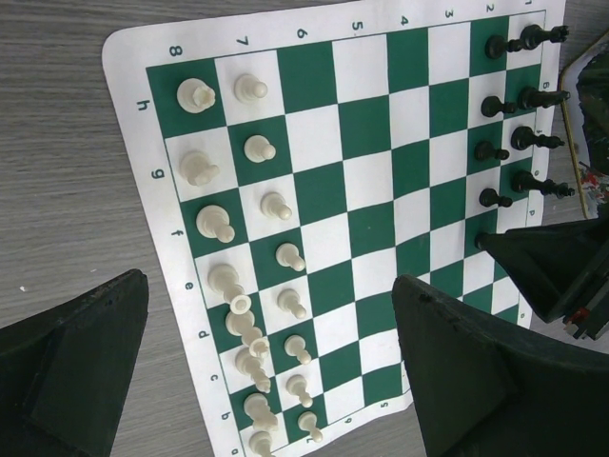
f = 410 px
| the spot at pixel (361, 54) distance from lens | 25.9 cm. |
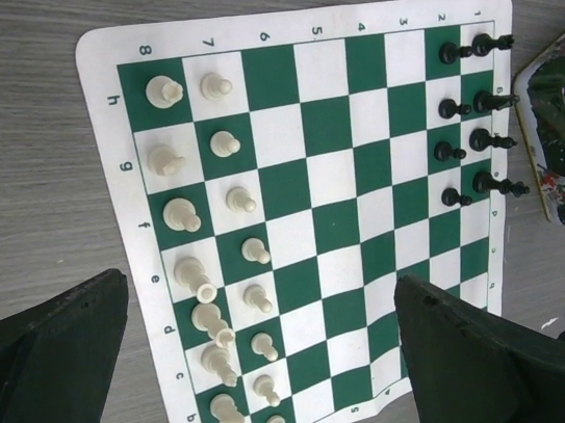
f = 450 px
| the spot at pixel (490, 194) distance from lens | 41.0 cm. |
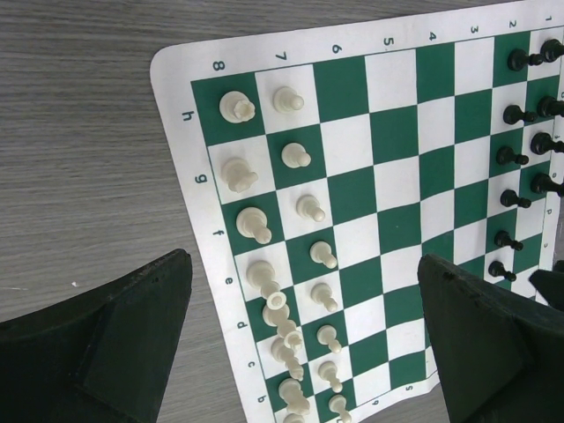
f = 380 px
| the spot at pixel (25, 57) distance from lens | 18.8 cm. |
